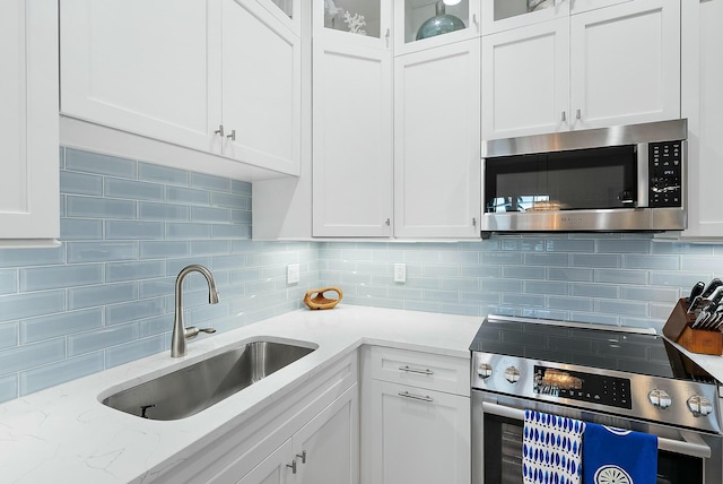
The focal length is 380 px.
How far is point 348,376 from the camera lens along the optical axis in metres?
1.64

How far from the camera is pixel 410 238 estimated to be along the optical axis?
74.1 inches

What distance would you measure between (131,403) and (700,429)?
1832mm

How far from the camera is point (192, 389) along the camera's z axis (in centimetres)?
143

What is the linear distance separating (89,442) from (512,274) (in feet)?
6.08

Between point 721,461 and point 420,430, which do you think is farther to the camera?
point 420,430

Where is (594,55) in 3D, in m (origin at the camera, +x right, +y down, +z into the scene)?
(0.95, -0.76, 1.53)

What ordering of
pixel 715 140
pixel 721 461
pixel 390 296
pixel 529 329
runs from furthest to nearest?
pixel 390 296
pixel 529 329
pixel 715 140
pixel 721 461

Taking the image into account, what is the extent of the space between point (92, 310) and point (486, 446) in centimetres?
152

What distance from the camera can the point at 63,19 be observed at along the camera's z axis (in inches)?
34.8

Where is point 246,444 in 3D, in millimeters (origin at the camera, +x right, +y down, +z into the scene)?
(-323, 571, 1056)

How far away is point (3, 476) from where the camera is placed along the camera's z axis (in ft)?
2.38

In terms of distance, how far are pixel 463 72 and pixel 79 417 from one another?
1.90 metres

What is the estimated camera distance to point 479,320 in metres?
1.99

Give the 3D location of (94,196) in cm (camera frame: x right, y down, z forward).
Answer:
(-89, -15, 125)

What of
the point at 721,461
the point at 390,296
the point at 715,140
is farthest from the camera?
the point at 390,296

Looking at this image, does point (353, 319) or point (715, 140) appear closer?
point (715, 140)

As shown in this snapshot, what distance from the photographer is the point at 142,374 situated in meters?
1.26

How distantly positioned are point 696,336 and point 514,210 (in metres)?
0.84

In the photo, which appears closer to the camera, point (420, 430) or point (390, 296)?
point (420, 430)

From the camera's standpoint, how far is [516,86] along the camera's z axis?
5.43ft

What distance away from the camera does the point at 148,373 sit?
4.16 feet

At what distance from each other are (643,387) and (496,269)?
87 cm
